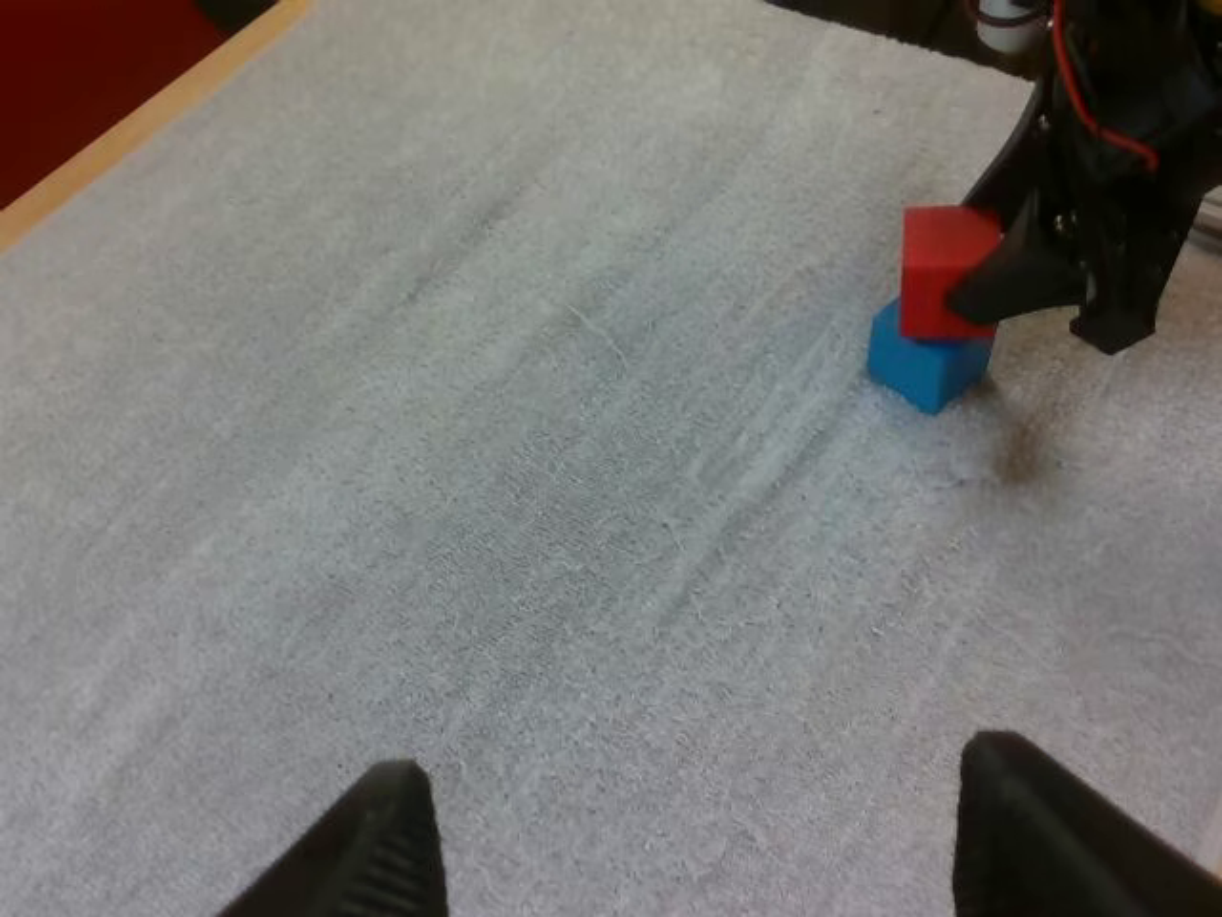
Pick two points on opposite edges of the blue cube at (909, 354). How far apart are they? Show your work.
True span ≈ 5.0 cm
Opposite edges: (872, 339), (974, 382)
Apparent span = √((974 - 872)² + (382 - 339)²) = 111 px
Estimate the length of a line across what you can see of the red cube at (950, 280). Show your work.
True span ≈ 5.4 cm
Opposite edges: (949, 338), (953, 206)
Apparent span = √((953 - 949)² + (338 - 206)²) = 132 px
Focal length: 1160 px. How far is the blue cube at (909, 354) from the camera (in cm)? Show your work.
Depth = focal length × true span / apparent span = 1160 × 5.0 / 111 = 52.3 cm
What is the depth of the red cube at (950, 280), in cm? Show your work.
Depth = focal length × true span / apparent span = 1160 × 5.4 / 132 = 47.5 cm
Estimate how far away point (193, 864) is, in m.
0.438
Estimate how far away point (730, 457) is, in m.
0.528
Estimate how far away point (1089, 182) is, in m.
0.404
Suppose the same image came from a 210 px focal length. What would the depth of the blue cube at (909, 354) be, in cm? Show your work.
Depth = focal length × true span / apparent span = 210 × 5.0 / 111 = 9.5 cm
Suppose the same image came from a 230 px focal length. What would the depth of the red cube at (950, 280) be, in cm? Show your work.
Depth = focal length × true span / apparent span = 230 × 5.4 / 132 = 9.4 cm
